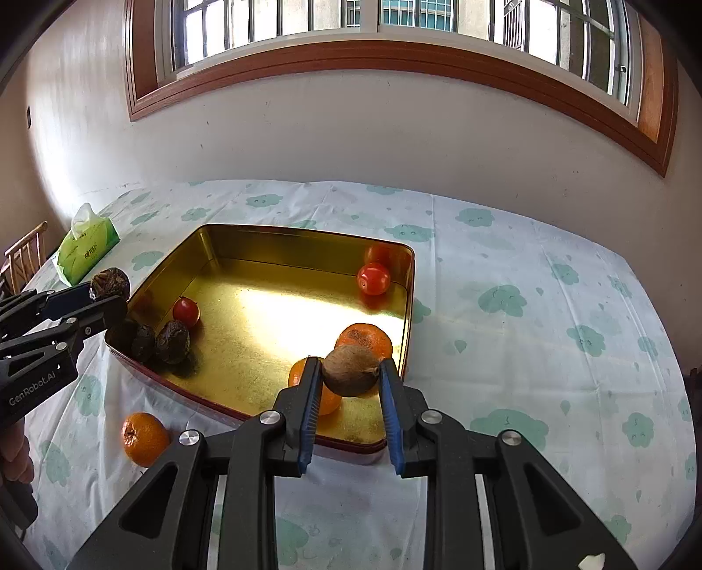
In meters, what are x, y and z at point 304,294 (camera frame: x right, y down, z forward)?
(-0.044, -0.004, 0.261)

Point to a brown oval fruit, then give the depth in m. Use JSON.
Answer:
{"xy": [351, 373], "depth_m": 0.109}

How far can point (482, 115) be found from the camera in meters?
0.388

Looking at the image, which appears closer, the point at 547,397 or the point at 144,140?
the point at 547,397

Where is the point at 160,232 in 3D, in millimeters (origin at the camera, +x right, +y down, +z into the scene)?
(-317, -111, 364)

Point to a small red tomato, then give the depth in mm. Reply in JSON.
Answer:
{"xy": [185, 311], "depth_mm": 215}

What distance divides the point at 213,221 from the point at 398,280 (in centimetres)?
30.1

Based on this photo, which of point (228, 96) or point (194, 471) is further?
point (228, 96)

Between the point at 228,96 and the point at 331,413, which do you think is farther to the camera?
the point at 228,96

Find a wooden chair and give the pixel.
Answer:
(24,259)

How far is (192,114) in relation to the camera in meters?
0.513

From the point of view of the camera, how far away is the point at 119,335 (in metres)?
0.172

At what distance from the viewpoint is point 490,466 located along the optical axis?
6.1 cm

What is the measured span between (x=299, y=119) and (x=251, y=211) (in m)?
0.276

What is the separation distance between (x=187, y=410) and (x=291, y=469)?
15.9 cm

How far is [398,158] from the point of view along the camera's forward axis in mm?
502

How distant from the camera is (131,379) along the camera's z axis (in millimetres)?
183

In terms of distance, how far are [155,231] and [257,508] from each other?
1.577 ft

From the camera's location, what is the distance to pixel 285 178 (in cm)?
59.7

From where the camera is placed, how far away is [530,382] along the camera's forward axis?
18.8cm
